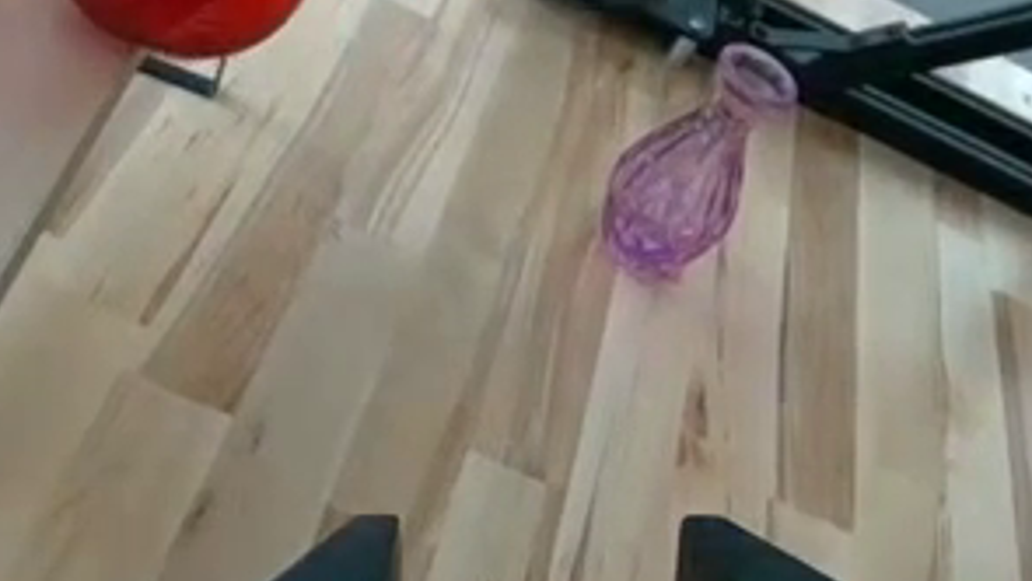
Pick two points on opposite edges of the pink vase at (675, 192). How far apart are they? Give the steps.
Real size ≈ 11.5 cm
Edge pixels: (613, 257), (789, 76)
Size in the image = √((789 - 613)² + (257 - 76)²) = 252 px
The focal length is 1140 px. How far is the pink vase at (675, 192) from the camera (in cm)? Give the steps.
Depth = focal length × real size / size in the image = 1140 × 11.5 / 252 = 52.0 cm
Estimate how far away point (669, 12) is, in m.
0.659
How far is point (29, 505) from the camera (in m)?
0.376
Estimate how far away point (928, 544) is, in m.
0.512
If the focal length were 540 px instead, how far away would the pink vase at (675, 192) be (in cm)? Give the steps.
Depth = focal length × real size / size in the image = 540 × 11.5 / 252 = 24.6 cm
